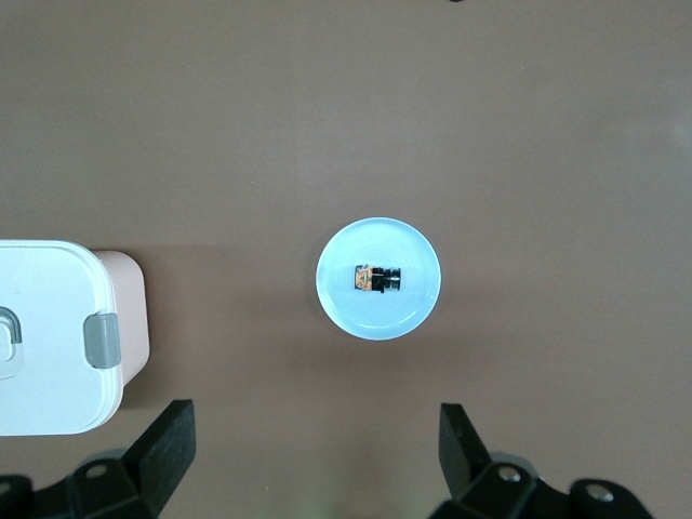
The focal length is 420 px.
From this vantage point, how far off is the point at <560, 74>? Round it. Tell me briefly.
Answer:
Roughly 60cm.
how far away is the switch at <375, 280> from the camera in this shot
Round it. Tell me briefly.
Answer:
63cm or so.
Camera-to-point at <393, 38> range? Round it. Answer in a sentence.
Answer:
It's about 59cm away.
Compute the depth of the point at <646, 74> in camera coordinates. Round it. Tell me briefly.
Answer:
60cm.
